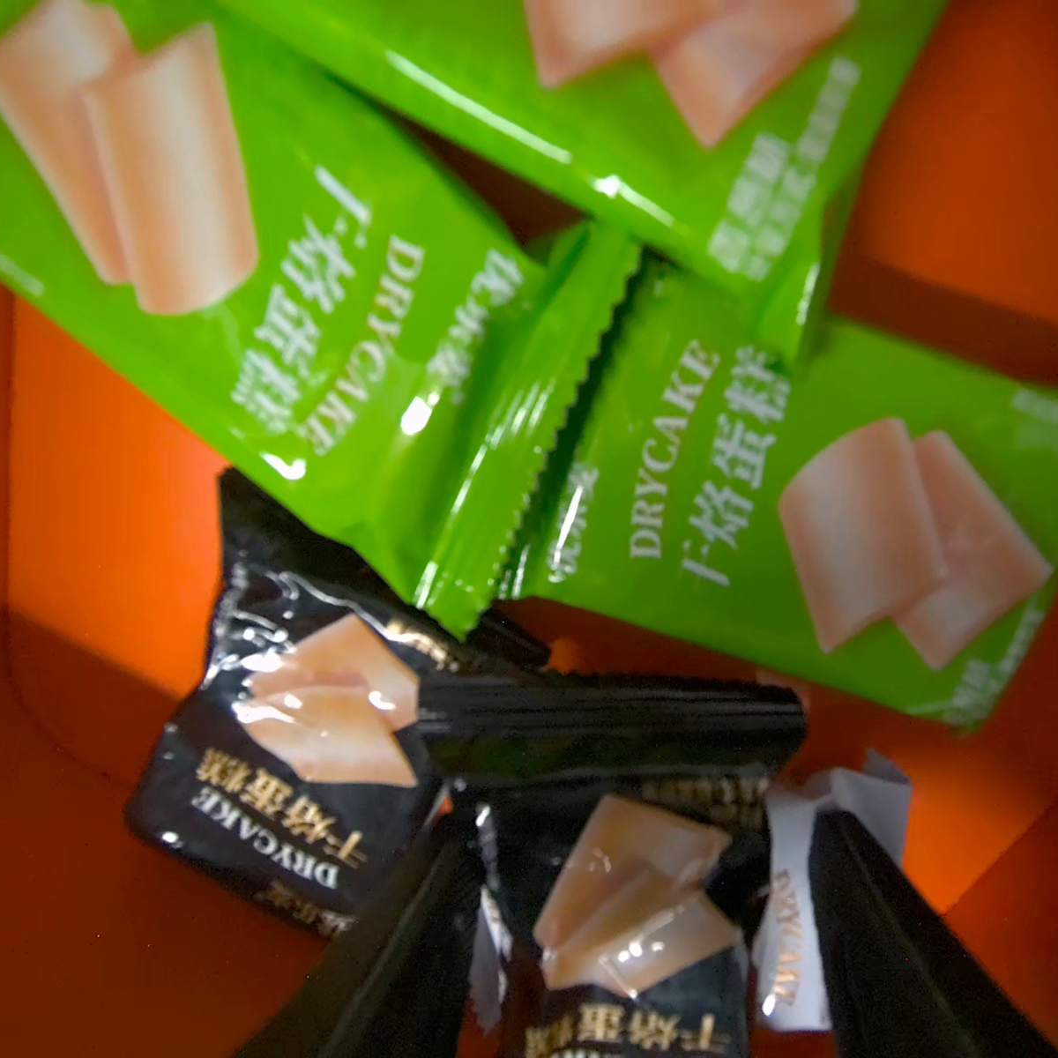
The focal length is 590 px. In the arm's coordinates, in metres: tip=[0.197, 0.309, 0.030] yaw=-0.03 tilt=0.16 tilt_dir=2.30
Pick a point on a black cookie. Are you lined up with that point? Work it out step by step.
Black cookie: pixel (629, 914)
Spot straight below the gripper: (620, 862)
Gap right in the picture ≈ 0.003 m
Gap up in the picture ≈ 0.008 m (measured in the arm's xy plane; from this camera angle, the point appears below the landing spot)
Picture right, in the arm's axes = (cos(yaw), sin(yaw)) = (cos(-0.03), sin(-0.03)) = (1.000, -0.030)
Picture up, in the arm's axes = (-sin(yaw), cos(yaw)) = (0.030, 1.000)
Move = gap right * picture right + gap up * picture up = 0.003 * (1.000, -0.030) + 0.008 * (0.030, 1.000) = (0.003, 0.008) m
Goal = tip + move = (0.197, 0.309) + (0.003, 0.008) = (0.200, 0.317) m
Distance to move = sqrt(0.003^2 + 0.008^2) = 0.009 m
Lined up (within 0.02 m)? 0.009 < 0.02, so yes
